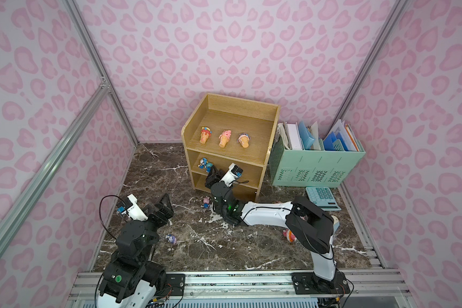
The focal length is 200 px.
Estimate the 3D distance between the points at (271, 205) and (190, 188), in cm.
53.6
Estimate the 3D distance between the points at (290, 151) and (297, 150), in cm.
2.8
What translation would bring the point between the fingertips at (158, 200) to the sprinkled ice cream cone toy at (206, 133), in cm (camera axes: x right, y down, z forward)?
16.3, -24.5, 6.6
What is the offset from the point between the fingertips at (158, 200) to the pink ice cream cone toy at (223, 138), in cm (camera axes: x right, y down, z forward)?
23.1, -22.4, 5.0
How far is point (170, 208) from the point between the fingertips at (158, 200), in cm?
9.0
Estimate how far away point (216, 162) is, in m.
0.916
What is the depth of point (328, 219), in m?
0.524
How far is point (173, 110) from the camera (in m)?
1.107
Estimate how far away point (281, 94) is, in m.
1.040
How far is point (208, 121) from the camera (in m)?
0.867
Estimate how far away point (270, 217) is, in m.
0.580
